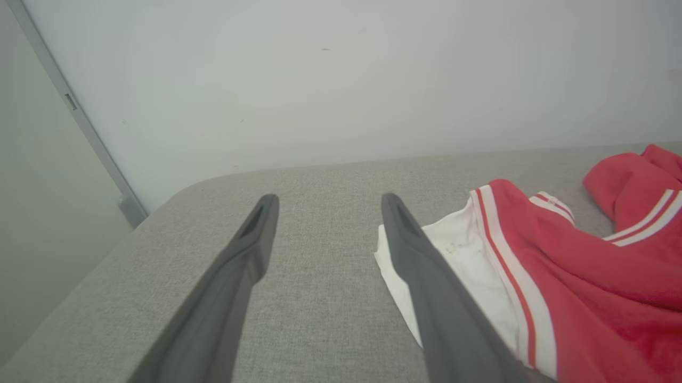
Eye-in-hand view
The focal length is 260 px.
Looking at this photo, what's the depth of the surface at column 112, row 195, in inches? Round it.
Measured from the camera, the surface at column 112, row 195 is 26 inches away.
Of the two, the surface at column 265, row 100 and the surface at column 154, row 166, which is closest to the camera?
Depth-wise, of the surface at column 265, row 100 and the surface at column 154, row 166, the nearer is the surface at column 265, row 100.
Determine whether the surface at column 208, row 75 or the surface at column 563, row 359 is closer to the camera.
Of the surface at column 208, row 75 and the surface at column 563, row 359, the lower depth value goes to the surface at column 563, row 359.
